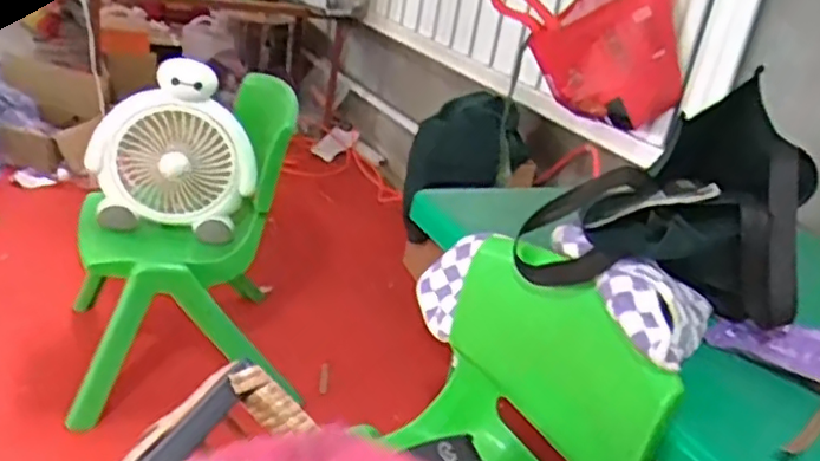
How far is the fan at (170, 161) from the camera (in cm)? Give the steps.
Edges: (200, 61), (200, 240)
Real size ≈ 29.6 cm
Size in the image = 240 - 61 = 179 px
Focal length ≈ 740 px
Depth = focal length · real size / size in the image = 740 · 29.6 / 179 = 122.4 cm
